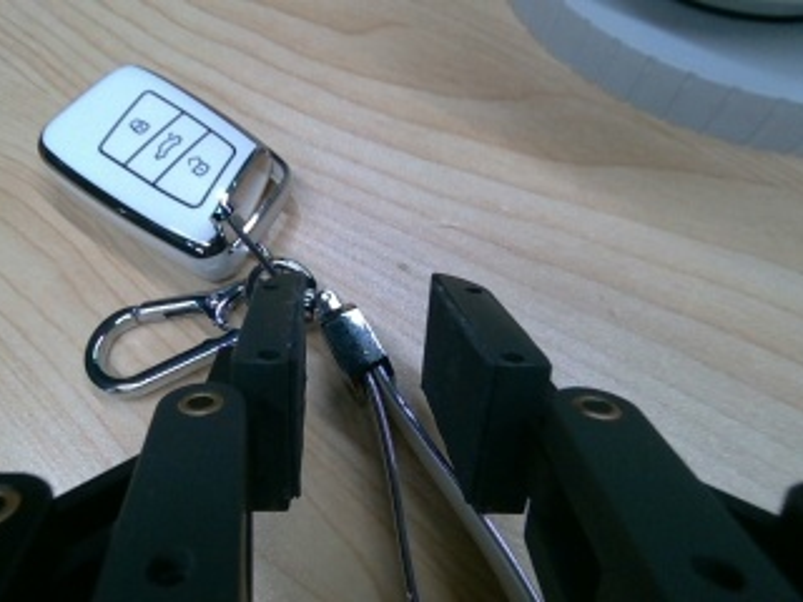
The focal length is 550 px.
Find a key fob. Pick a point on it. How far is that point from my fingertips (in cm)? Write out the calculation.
Where the fingertips would meet: at (365, 332), depth ≈ 11.2 cm
Key fob: at (159, 156), depth ≈ 12.6 cm
Ahead = object depth - fingertip depth = 12.6 - 11.2 = 1.4 cm
Right of the fingertips ≈ -4.7 cm
Down from the fingertips ≈ -4.0 cm
Total distance = √(ahead² + right² + down²) = √(1.4² + (-4.7)² + (-4.0)²) = 6.3 cm
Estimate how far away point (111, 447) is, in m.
0.117
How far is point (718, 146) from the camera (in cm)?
13.8
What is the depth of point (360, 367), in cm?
9.4
